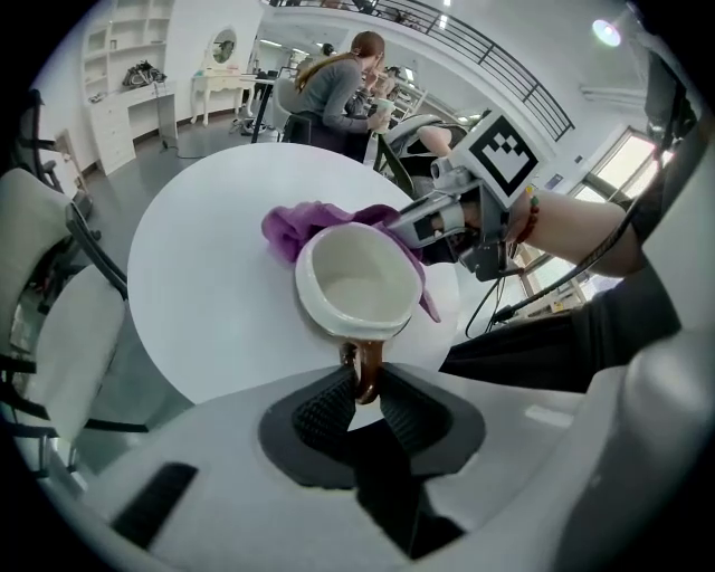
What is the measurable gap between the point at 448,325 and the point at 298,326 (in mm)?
215

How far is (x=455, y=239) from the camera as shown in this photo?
0.590 ft

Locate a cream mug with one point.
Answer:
(354, 280)

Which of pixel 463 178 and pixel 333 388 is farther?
pixel 463 178

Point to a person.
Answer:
(335, 84)

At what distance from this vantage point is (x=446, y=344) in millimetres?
223

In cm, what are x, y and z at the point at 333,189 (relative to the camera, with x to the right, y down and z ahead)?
(-5.4, -16.8, 27.9)

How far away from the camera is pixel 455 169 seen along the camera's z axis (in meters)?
0.134

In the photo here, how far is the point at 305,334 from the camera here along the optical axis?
0.505 ft

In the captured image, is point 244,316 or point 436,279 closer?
point 244,316

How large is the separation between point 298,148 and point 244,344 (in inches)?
15.50

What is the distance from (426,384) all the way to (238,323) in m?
0.155

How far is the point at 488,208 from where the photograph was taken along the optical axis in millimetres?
123

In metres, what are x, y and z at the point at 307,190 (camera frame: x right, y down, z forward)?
(-0.092, -0.151, 0.250)

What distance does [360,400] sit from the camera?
0.332 ft

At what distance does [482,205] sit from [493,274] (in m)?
0.086

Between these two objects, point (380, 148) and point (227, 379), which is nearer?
point (227, 379)

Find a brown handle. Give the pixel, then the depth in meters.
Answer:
(364, 371), 0.103 meters

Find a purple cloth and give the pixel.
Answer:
(307, 223)

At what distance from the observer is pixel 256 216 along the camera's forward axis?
18.8 cm

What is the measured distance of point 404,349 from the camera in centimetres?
19.4
